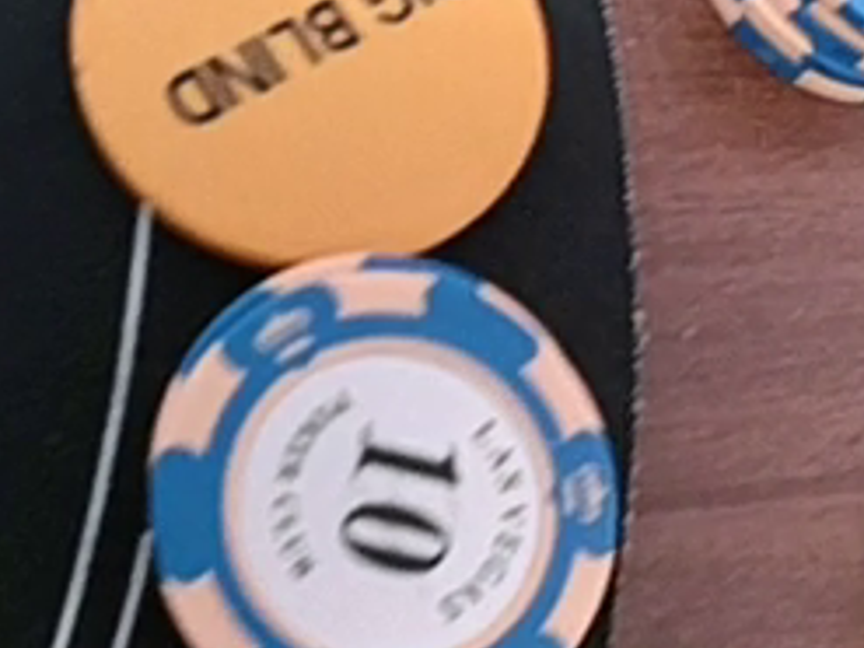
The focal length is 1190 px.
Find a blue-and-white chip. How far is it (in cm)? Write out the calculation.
Location: (383, 450)
Opposite edges: (152, 502), (617, 502)
Apparent span = 617 - 152 = 465 px
Actual span: about 4.0 cm
Distance = focal length * actual span / apparent span = 1190 * 4.0 / 465 = 10.2 cm
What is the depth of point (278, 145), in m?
0.11
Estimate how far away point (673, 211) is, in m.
0.13
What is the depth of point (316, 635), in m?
0.09
